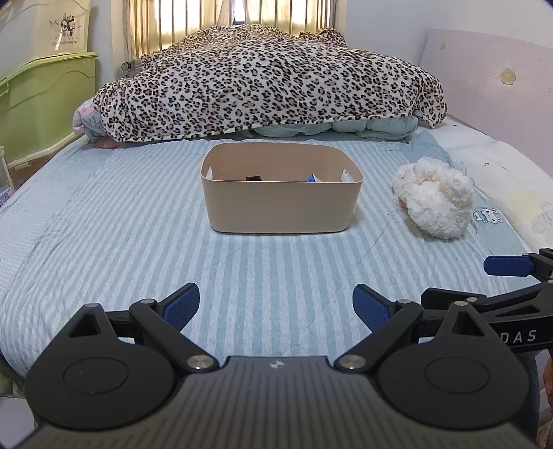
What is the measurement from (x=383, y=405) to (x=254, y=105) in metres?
0.910

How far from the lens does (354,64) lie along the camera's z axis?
78.6cm

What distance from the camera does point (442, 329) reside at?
6.8 centimetres

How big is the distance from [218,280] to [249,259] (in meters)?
0.067

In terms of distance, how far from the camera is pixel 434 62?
3.718 feet

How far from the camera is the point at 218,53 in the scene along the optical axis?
2.730ft

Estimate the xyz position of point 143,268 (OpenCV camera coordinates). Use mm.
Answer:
(-232, 74, 398)

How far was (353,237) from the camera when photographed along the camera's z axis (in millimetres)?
479

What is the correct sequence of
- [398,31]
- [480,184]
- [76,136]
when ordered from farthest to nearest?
[398,31] > [76,136] > [480,184]

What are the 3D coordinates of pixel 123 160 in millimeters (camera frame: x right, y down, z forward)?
(-532, -223, 757)

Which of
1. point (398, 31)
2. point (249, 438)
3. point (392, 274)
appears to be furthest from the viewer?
point (398, 31)

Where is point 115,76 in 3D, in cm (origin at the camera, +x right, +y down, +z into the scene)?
(-103.0, -94.5, 119.5)

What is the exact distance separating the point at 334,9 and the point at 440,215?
64.85 inches

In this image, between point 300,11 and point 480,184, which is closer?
point 480,184

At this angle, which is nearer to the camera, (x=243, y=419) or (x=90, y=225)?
(x=243, y=419)

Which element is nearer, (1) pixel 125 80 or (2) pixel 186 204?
(2) pixel 186 204

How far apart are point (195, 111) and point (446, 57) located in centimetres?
141.9

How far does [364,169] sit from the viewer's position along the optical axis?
2.370 feet

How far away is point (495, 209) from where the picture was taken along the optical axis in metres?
0.545

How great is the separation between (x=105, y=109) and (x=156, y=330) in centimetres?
105.9

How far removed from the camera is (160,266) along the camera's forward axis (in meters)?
0.406

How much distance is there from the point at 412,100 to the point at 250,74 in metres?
0.618

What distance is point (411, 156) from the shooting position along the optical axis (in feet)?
2.720
